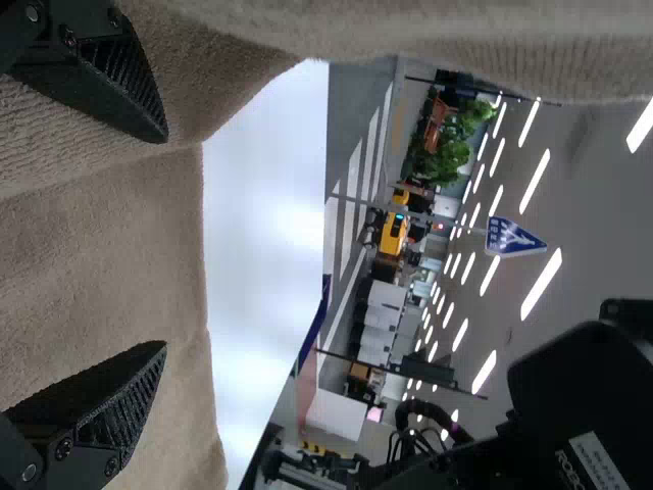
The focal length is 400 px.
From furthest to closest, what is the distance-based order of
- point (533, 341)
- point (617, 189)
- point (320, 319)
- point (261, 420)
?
1. point (533, 341)
2. point (617, 189)
3. point (320, 319)
4. point (261, 420)

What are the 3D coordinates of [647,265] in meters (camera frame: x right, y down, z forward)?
(2.550, 0.197, 3.144)

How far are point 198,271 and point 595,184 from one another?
517.6cm

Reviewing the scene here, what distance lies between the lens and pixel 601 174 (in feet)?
14.166

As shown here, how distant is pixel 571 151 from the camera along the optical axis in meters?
5.347

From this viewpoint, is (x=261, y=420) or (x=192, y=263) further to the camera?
(x=261, y=420)

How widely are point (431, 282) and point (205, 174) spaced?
32.498 feet

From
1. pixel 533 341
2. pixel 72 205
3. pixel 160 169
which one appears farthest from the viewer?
pixel 533 341

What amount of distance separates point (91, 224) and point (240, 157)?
0.599 feet

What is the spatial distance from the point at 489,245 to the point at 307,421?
439.5 cm

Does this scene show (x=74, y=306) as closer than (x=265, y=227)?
Yes

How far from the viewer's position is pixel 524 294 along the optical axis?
18.966ft

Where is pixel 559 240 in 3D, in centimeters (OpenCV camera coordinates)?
(295.2, -0.8, 502.4)

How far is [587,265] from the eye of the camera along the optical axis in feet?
13.536

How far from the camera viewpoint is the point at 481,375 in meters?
6.683

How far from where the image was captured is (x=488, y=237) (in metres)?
3.327

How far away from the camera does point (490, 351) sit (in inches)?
261.56

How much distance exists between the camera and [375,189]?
23.065 feet

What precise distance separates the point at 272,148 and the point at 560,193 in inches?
233.75

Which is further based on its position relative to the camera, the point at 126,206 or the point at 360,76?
the point at 360,76

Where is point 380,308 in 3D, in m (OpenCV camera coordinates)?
(1.204, 1.506, 8.918)

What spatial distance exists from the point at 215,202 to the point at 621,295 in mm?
4038

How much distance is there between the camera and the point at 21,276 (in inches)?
7.42
